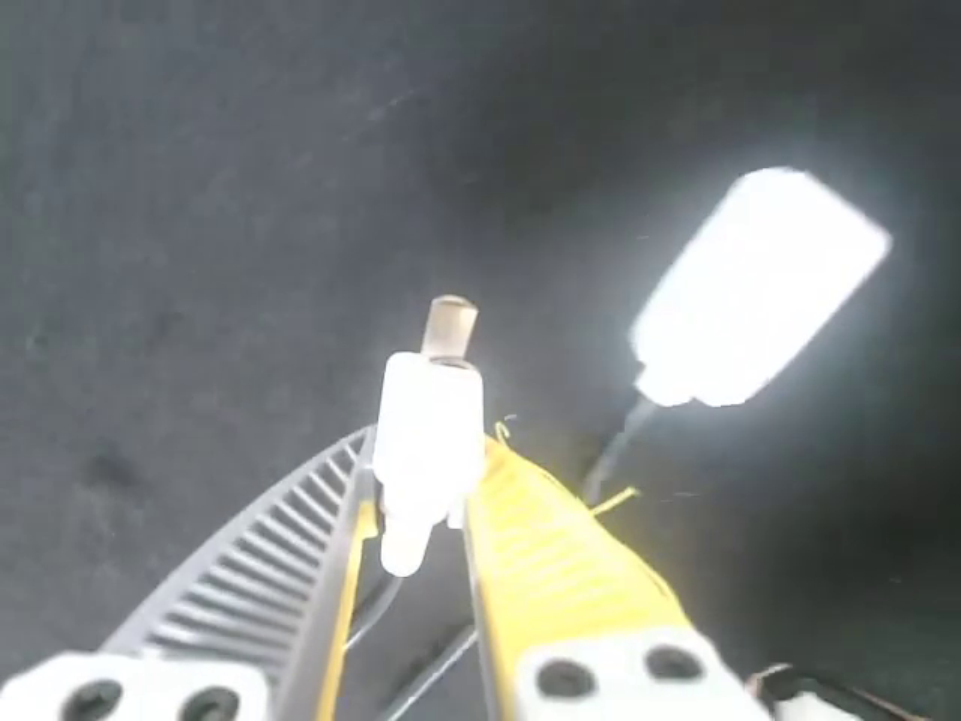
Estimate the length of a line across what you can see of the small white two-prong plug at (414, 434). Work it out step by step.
Actual size: about 1.8 cm
Edges: (375, 433), (483, 438)
Size in pixels = sqrt((483 - 375)^2 + (438 - 433)^2) = 108 px
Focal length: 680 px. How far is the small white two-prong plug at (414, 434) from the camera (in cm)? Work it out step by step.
Depth = focal length * actual size / size in pixels = 680 * 1.8 / 108 = 11.3 cm
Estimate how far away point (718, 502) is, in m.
0.184
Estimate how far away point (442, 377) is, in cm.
11.4
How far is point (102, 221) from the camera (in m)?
0.179
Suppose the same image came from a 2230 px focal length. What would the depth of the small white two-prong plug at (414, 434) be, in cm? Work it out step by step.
Depth = focal length * actual size / size in pixels = 2230 * 1.8 / 108 = 37.2 cm
